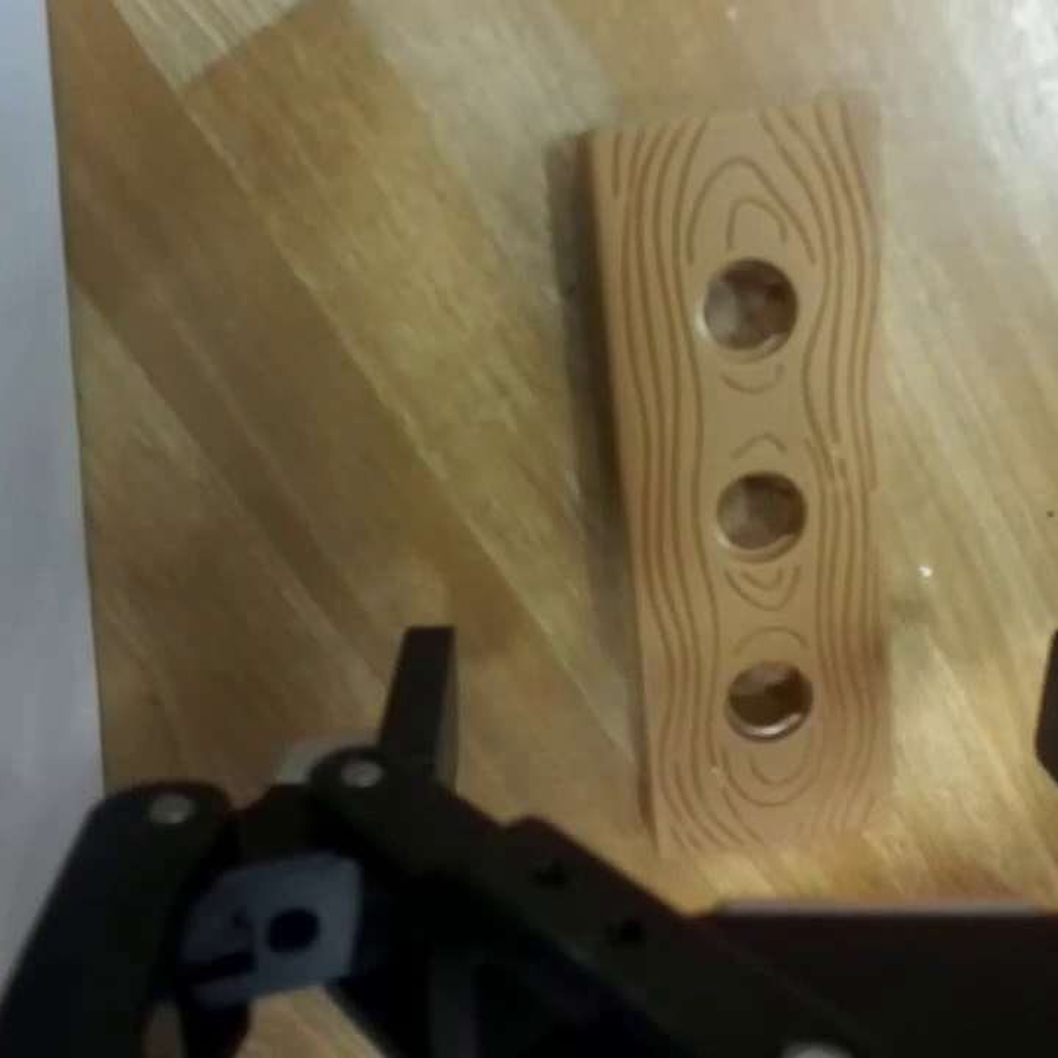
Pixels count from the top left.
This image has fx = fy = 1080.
**Question:** What's the wooden block's width? A rough figure will do. Tell me briefly.
**Answer:** About 4 cm.

**Question:** What distance is the wooden block from the camera at? A rough figure will do. Tell me briefly.
**Answer:** 15 cm, roughly.

**Question:** From end to end, how long is the wooden block? A rough figure will do. Tell me briefly.
**Answer:** I make the wooden block about 11 cm.

